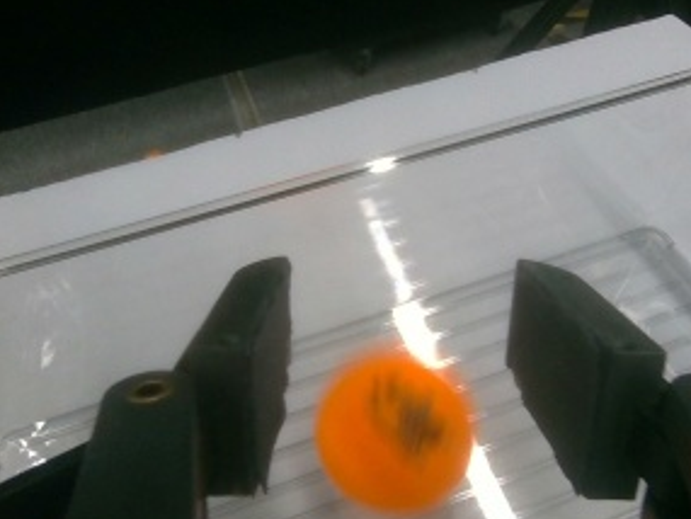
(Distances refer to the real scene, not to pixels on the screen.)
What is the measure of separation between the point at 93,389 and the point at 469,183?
16.3 cm

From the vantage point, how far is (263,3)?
1110 mm

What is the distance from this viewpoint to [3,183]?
1.15m

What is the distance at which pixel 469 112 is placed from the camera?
0.25m

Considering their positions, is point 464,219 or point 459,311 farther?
point 464,219

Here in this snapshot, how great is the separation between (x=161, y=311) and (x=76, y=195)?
3.25 inches

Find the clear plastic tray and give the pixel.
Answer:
(617,151)

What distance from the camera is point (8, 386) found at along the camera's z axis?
0.575 ft

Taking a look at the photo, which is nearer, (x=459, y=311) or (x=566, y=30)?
(x=459, y=311)

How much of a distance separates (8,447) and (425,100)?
223 millimetres

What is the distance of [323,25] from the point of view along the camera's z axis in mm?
1203

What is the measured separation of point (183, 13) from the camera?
1065 millimetres

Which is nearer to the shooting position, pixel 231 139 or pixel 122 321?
pixel 122 321

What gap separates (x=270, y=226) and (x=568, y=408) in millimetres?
156

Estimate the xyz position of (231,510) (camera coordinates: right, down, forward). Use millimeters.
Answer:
(-33, 73, 154)

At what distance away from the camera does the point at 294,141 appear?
0.816 feet

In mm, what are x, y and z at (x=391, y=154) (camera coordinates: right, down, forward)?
(21, -48, 242)

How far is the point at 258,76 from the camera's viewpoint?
4.350 feet

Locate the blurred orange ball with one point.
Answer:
[393, 428]
